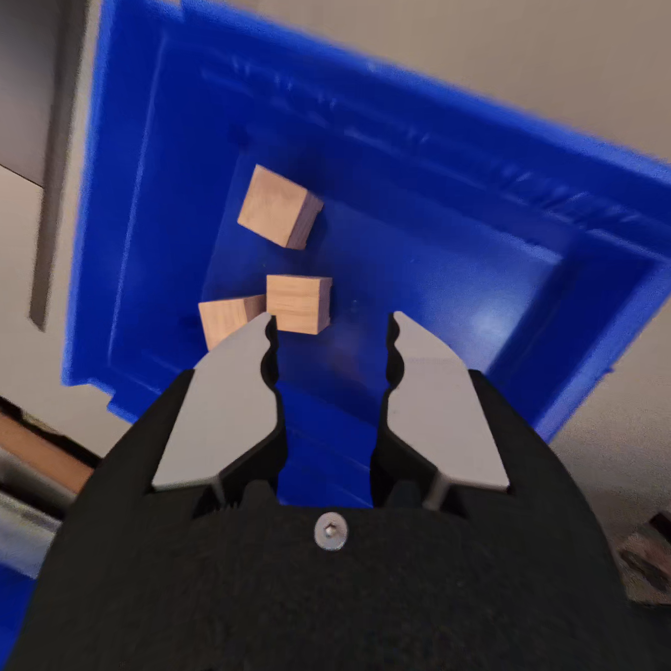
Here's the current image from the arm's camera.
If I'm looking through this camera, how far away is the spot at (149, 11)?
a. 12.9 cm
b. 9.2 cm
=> a
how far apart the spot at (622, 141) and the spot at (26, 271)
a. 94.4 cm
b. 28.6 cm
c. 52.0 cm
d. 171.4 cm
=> c
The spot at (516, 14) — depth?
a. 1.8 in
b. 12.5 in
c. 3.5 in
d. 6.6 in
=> d
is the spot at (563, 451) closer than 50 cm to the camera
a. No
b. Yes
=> b
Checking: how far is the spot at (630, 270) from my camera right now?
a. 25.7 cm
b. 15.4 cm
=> b
